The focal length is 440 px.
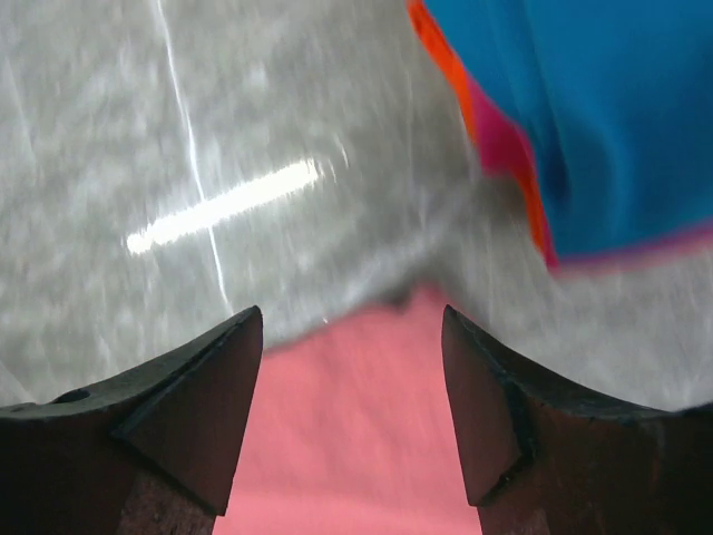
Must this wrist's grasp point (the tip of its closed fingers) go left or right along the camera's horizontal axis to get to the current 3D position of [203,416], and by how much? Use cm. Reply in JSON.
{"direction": "left", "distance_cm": 3.1}

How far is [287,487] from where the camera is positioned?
24.1 cm

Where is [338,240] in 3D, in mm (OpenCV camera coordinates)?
(-12, -11, 195)

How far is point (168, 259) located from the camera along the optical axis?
0.207 meters

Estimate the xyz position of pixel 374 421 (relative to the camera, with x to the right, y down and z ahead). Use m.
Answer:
(0.005, 0.080, 0.222)

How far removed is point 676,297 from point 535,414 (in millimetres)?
162

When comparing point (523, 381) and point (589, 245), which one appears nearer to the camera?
point (523, 381)

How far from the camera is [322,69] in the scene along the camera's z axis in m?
0.174

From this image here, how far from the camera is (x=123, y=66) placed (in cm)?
18.2

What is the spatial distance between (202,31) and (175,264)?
10.2 cm

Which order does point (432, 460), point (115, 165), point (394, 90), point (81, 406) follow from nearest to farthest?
point (81, 406), point (394, 90), point (115, 165), point (432, 460)

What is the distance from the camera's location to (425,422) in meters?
0.219

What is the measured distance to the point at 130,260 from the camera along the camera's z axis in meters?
0.209

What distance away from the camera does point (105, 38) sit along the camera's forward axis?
179 mm

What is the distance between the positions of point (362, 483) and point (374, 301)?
0.349ft

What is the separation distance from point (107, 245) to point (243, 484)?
0.486 ft

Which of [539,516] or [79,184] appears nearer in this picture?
[539,516]

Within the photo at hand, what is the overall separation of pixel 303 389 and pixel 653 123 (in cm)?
18.4

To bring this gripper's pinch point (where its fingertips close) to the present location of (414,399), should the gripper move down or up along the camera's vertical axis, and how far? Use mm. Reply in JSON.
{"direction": "down", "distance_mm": 48}

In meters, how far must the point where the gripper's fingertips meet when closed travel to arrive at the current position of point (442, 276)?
0.062

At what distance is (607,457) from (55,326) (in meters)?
0.259

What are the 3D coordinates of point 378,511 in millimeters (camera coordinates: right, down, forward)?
(7, 135, 239)

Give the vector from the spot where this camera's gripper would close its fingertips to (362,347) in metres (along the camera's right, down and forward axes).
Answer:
(0.004, 0.021, 0.061)

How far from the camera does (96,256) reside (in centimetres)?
21.1

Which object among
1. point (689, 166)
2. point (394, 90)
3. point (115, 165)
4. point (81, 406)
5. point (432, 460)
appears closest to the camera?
point (81, 406)

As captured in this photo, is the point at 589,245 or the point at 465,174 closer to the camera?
the point at 589,245

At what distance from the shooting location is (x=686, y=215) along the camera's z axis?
4.13 inches
